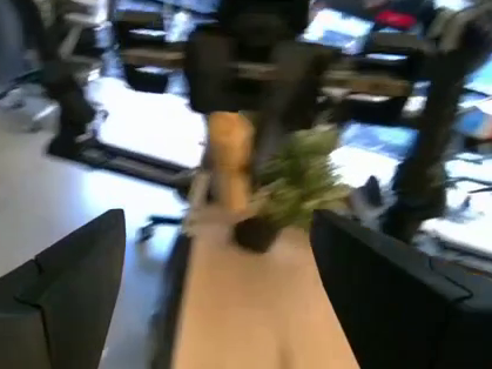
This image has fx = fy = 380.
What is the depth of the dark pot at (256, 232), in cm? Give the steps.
Real span ≈ 5.7 cm
Opposite edges: (237, 224), (273, 242)
Span in the image = √((273 - 237)² + (242 - 224)²) = 40 px
Distance from the camera = focal length · real span / span in the image = 380 · 5.7 / 40 = 54.1 cm
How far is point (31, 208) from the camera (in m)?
1.78
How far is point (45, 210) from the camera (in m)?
1.79
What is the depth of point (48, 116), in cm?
265.2
